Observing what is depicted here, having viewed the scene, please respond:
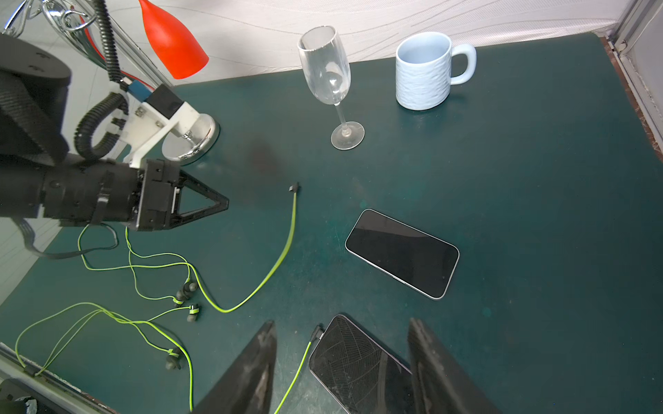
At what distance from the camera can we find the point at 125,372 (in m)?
0.35

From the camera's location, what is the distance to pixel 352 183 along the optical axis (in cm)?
41.1

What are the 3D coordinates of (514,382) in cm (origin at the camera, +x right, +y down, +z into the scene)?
(18.1, 17.1, 23.7)

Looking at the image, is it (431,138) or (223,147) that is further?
(223,147)

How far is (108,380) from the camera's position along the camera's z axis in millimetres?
352

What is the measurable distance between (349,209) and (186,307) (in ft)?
0.99

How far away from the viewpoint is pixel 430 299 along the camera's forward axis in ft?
0.96

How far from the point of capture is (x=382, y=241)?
0.34 meters

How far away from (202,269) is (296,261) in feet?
0.58

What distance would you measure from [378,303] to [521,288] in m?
0.17

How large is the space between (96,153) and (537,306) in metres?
0.48

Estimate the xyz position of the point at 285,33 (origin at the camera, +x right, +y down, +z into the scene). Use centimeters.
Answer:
(-13.1, -40.0, 58.8)

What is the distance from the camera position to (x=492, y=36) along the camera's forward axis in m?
0.50

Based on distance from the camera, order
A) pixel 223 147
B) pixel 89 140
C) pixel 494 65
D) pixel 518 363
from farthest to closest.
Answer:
pixel 223 147, pixel 494 65, pixel 518 363, pixel 89 140

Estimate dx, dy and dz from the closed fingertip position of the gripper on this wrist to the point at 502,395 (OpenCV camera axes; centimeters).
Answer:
(16.6, 13.1, 13.9)

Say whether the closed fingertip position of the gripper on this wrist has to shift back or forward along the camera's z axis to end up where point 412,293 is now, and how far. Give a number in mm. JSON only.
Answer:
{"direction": "forward", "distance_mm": 206}

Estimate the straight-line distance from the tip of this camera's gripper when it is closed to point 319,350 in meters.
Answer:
0.24

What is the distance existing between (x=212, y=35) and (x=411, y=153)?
24.18 inches

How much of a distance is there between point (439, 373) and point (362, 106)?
19.54 inches

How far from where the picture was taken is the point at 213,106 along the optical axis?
670 millimetres

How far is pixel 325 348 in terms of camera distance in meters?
0.29

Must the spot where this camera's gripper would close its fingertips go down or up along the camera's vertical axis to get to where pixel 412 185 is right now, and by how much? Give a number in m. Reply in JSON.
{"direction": "up", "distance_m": 0.077}

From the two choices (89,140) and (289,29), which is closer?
(89,140)

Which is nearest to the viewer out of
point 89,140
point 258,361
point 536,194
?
point 258,361

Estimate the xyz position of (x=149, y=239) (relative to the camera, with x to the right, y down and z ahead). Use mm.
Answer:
(-382, 69, 473)

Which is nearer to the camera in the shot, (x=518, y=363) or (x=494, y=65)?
(x=518, y=363)

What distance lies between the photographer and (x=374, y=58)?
58.9 centimetres
